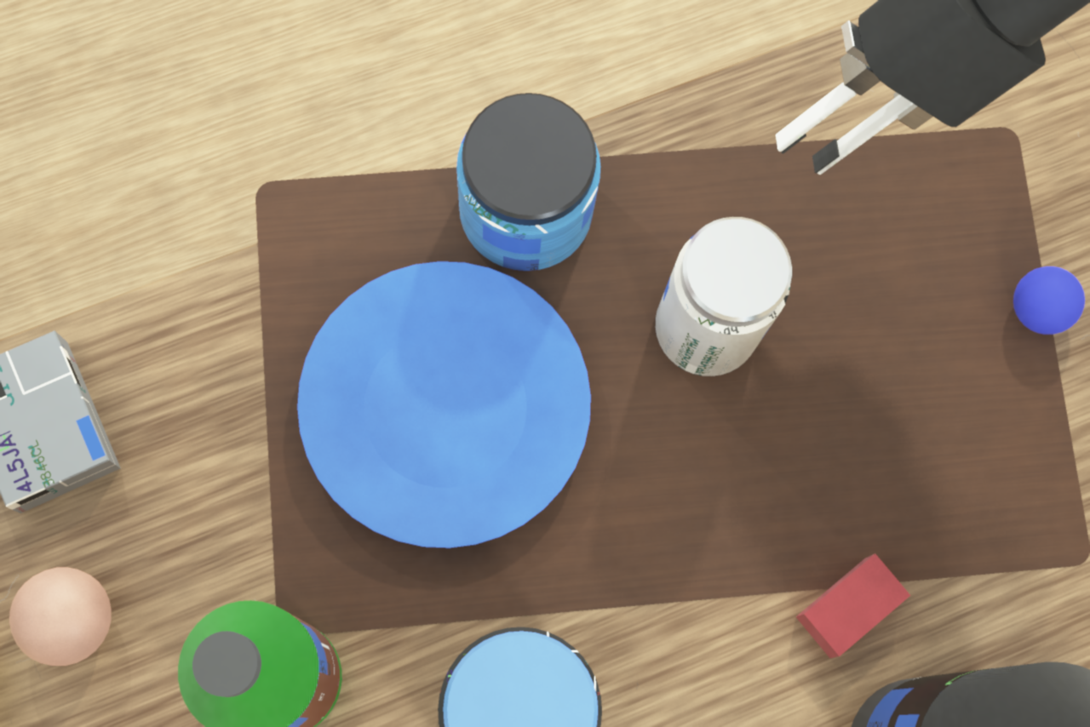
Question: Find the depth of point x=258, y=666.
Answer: About 71.5 centimeters

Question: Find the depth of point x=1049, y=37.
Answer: About 102.9 centimeters

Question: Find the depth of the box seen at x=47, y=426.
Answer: About 91.4 centimeters

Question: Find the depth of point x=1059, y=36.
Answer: About 102.9 centimeters

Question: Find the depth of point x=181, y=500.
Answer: About 93.7 centimeters

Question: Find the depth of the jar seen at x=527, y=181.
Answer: About 88.8 centimeters

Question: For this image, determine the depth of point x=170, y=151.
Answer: About 186.7 centimeters

